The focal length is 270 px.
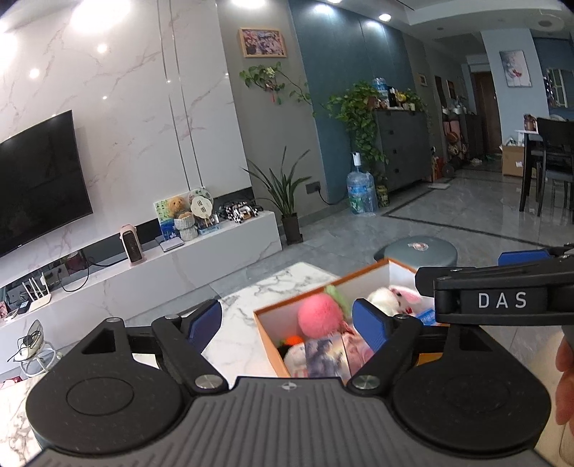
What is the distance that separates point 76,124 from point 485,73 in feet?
23.960

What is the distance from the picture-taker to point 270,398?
0.056m

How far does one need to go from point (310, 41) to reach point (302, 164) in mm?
1276

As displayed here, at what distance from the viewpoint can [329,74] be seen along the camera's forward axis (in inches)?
89.59

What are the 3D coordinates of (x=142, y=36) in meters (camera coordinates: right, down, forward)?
(-1.039, -1.450, 1.272)

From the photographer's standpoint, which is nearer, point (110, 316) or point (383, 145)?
point (110, 316)

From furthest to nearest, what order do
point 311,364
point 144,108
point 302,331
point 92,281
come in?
point 144,108 > point 92,281 > point 302,331 > point 311,364

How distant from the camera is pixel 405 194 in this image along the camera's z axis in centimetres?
279.8

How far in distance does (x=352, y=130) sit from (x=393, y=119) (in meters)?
0.492

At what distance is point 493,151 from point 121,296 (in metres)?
7.100

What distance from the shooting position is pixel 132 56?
128.6 centimetres

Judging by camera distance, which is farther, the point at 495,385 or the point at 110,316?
the point at 110,316

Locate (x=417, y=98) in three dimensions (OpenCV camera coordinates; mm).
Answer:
(1596, -1743, 2699)

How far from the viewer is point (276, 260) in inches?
73.47

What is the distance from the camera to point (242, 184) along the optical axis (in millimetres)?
2005

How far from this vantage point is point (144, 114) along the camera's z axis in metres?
1.468

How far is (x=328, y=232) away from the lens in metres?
2.165

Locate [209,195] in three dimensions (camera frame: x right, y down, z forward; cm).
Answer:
(-56.1, -31.5, 182.9)

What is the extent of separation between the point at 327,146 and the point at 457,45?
4.262 metres

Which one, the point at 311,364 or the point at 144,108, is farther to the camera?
the point at 144,108

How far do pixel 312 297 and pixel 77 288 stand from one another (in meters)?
1.558

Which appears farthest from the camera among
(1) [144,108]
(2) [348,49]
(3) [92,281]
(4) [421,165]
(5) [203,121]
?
(4) [421,165]

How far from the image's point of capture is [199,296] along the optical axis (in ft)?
5.180
